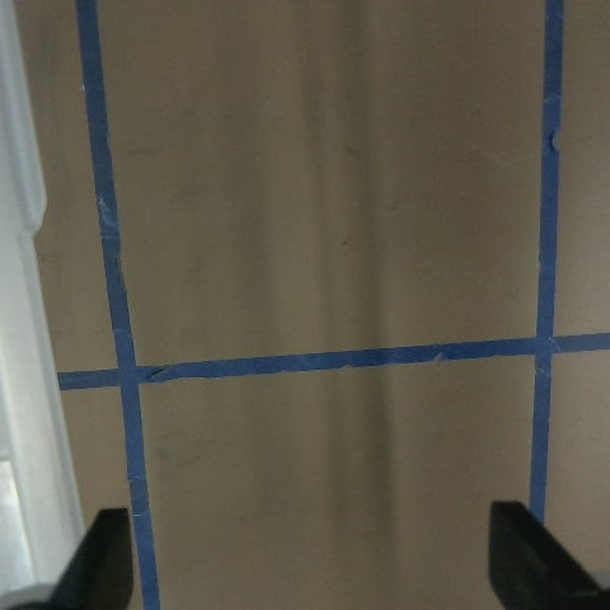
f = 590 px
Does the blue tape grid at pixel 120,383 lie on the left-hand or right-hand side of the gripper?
left
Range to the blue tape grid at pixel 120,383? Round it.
33 centimetres
